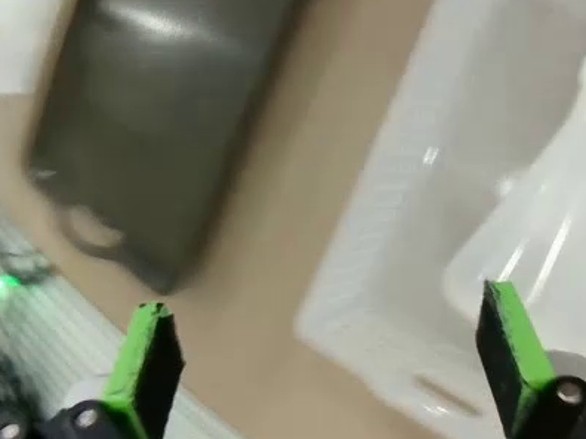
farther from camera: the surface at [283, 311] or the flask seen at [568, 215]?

surface at [283, 311]

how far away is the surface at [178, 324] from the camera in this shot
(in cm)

50.0

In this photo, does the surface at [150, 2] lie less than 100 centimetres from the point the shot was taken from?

Yes

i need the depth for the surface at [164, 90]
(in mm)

485

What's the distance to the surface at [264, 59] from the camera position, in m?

0.425

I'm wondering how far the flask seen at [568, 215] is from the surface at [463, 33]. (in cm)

13.6

